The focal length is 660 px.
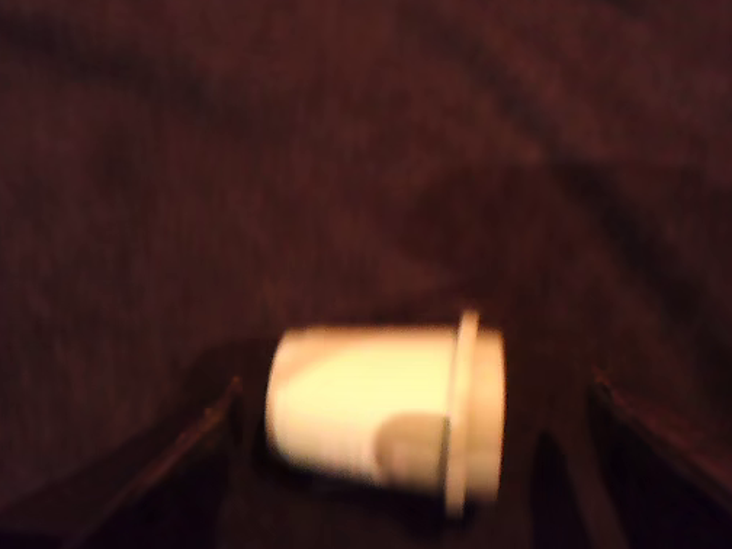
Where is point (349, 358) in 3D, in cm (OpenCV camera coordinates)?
(-0.3, 1.6, 12.8)

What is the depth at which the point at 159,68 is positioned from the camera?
0.198m

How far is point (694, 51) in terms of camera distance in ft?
0.745

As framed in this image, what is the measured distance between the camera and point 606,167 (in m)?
0.193

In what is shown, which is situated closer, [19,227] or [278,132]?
[19,227]

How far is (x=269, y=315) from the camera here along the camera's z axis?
15.7cm

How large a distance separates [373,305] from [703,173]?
111 mm

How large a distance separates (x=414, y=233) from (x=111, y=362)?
0.080 metres

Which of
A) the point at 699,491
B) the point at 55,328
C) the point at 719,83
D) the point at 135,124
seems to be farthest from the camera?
the point at 719,83

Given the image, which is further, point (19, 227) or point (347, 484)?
point (19, 227)

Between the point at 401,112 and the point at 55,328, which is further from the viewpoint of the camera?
the point at 401,112

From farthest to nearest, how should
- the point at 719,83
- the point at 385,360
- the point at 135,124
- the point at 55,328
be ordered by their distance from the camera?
the point at 719,83, the point at 135,124, the point at 55,328, the point at 385,360

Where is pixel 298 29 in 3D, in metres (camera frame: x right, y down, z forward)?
(-0.022, -0.081, 0.215)

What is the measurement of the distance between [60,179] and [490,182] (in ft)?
0.379

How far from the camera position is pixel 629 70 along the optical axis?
8.59 inches

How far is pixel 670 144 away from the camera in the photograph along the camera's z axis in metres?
0.201

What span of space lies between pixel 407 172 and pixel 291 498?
0.093m

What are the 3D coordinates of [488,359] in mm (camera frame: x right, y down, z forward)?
(23, 16, 123)

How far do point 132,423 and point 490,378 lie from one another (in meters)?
0.075

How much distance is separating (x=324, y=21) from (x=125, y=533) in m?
0.175

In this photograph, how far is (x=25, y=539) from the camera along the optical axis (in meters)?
0.076

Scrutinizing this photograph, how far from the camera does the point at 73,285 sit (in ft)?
0.514

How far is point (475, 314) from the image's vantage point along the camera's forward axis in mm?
163
